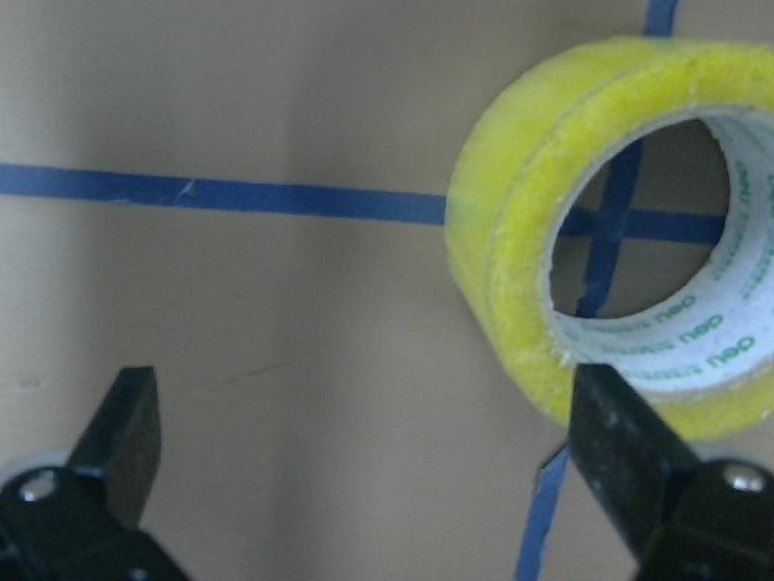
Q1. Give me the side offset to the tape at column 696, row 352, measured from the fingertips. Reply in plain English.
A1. I need to move sideways to line up with the tape at column 696, row 352, and the move is 10.3 centimeters to the right.

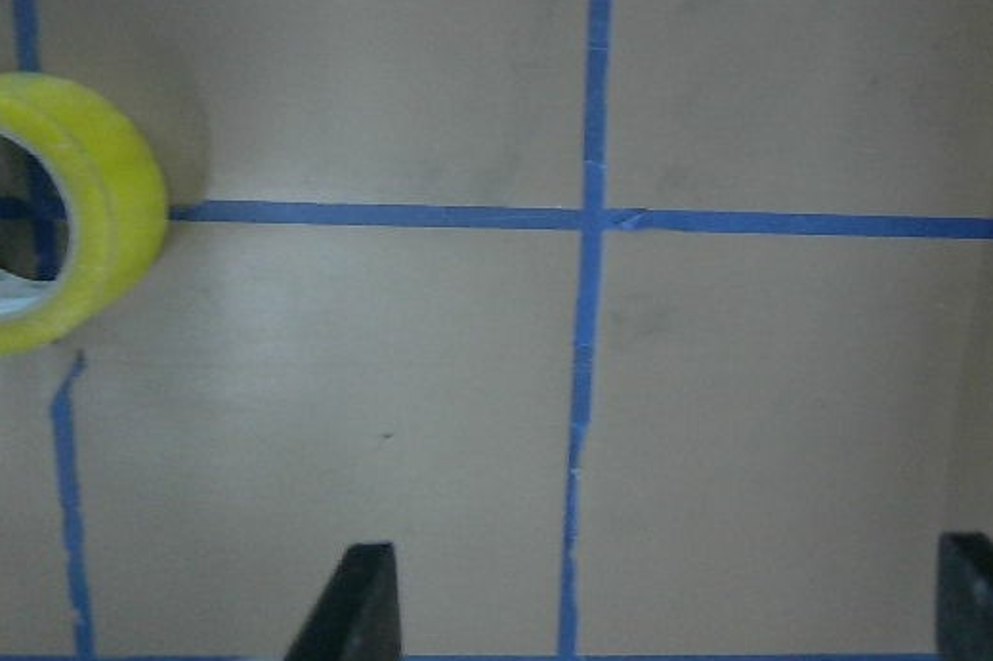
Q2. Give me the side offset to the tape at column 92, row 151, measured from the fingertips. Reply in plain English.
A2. I need to move sideways to line up with the tape at column 92, row 151, and the move is 21.1 centimeters to the left.

